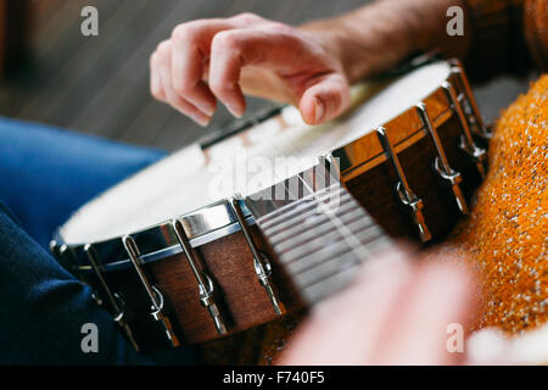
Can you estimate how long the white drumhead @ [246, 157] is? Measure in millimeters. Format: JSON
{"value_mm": 278}
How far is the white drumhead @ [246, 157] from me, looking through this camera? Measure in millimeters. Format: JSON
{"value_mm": 541}
